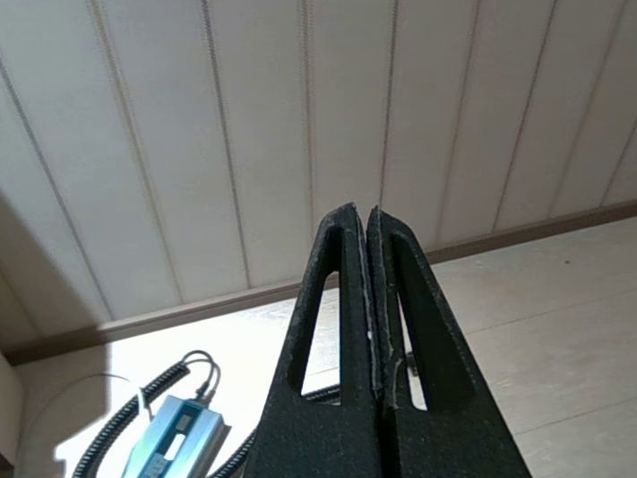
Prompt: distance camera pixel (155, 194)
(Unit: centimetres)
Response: Looks like 80.0 centimetres.

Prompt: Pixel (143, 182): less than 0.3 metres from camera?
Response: No

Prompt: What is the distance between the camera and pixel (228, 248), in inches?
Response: Around 35.7 inches.

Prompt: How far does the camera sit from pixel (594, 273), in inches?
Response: Roughly 38.5 inches from the viewpoint.

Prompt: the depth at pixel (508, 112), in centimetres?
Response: Pixel (508, 112) sits about 85.3 centimetres away.

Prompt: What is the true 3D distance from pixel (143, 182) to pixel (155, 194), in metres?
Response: Roughly 0.026 metres in a straight line.

